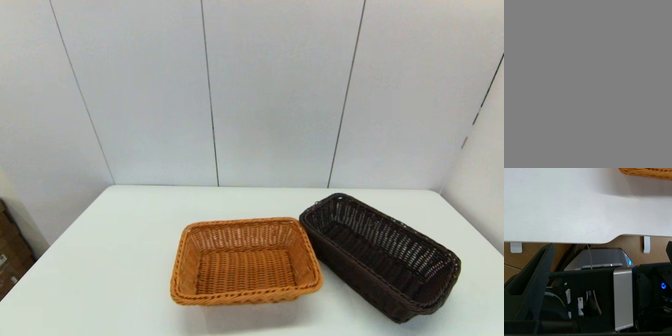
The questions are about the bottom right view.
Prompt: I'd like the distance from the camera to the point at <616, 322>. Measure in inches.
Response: Around 14.0 in

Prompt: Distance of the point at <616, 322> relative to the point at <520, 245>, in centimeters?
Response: Around 74.6 cm

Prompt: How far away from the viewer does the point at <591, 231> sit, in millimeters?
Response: Around 345 mm

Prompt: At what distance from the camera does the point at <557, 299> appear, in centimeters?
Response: Around 32.7 cm

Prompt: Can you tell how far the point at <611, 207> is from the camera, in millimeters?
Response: Around 361 mm

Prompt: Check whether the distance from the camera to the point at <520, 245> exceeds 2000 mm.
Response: No

